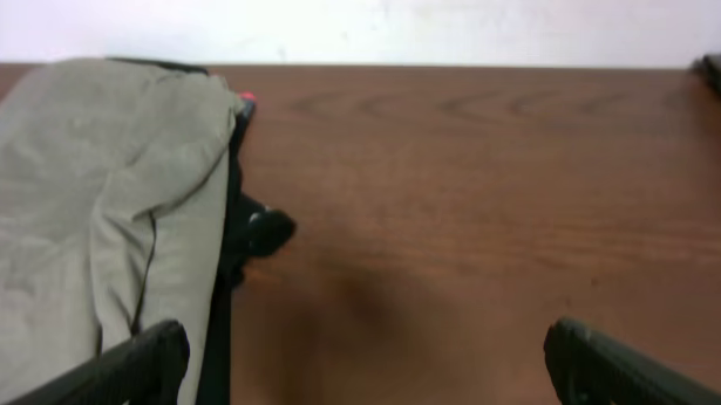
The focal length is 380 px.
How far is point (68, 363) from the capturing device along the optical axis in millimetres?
256

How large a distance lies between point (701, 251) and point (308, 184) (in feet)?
1.346

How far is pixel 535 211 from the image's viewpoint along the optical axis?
40.1 cm

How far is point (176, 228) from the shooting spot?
0.326 metres

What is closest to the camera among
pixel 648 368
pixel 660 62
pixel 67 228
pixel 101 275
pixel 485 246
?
pixel 648 368

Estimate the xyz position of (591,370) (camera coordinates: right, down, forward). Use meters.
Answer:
(0.046, 0.034, 0.075)

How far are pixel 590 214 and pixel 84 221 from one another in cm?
47.9

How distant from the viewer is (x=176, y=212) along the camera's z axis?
0.336m

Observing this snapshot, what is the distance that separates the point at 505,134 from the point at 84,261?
1.498 feet

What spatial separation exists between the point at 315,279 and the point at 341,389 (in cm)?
9.5

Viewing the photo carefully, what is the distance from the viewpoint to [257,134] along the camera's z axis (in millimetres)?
461

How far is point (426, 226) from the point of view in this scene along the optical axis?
1.255 feet

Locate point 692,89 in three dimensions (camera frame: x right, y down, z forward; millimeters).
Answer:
(509, -174, 567)

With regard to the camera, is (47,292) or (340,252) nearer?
(47,292)

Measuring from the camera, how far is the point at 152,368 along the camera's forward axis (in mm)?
82

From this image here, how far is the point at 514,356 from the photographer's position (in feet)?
0.990

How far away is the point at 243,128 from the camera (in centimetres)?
45.6

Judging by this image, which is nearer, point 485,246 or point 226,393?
point 226,393

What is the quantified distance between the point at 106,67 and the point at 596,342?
56.7cm

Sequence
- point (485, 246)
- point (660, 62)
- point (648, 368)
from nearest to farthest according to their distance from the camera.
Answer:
point (648, 368)
point (485, 246)
point (660, 62)

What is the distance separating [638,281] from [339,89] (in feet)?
1.352

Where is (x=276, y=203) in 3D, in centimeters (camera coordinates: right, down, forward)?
(-8.6, 0.1, 39.4)

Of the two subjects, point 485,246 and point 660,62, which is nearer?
point 485,246
